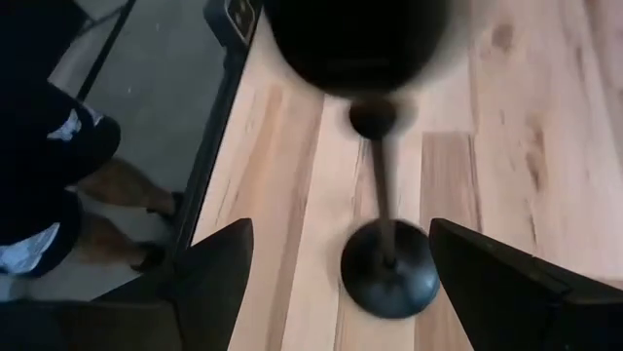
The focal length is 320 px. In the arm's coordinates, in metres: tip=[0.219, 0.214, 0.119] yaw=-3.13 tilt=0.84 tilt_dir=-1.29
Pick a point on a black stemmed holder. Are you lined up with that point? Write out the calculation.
Black stemmed holder: pixel (390, 278)
Going straight down, the gripper lands at: (386, 278)
Gap right in the image ≈ 0.004 m
Gap up in the image ≈ 0.000 m
Image right, in the arm's axes = (cos(yaw), sin(yaw)) = (cos(-3.13), sin(-3.13)) = (-1.000, -0.012)
Image up, in the arm's axes = (-sin(yaw), cos(yaw)) = (0.012, -1.000)
Move = gap right × image right + gap up × image up = 0.004 × (-1.000, -0.012) + 0.000 × (0.012, -1.000) = (-0.004, 0.000) m
Goal = tip + move = (0.219, 0.214) + (-0.004, 0.000) = (0.215, 0.214) m
Distance to move = √((-0.004)² + 0.000²) = 0.004 m
Lined up (within 0.02 m)? 0.004 < 0.02, so yes
